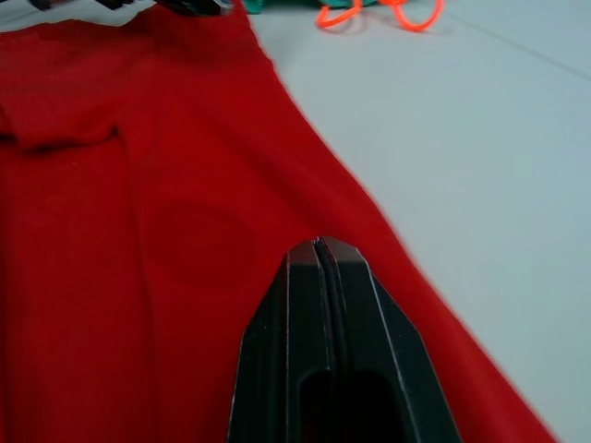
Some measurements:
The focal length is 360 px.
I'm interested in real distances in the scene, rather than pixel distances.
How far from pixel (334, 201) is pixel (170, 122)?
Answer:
~10.2 cm
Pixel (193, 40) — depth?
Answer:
~23.9 cm
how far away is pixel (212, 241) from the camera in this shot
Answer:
~12.3 cm
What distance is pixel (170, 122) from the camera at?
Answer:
~18.4 cm
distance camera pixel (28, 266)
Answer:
~12.0 cm
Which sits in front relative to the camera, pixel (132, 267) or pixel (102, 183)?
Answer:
pixel (132, 267)
